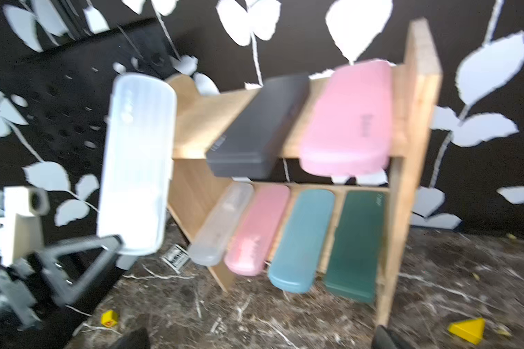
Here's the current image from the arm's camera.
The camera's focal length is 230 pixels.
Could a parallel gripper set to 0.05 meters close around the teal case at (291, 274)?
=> no
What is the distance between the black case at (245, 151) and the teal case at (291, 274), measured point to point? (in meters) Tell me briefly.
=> About 0.223 meters apart.
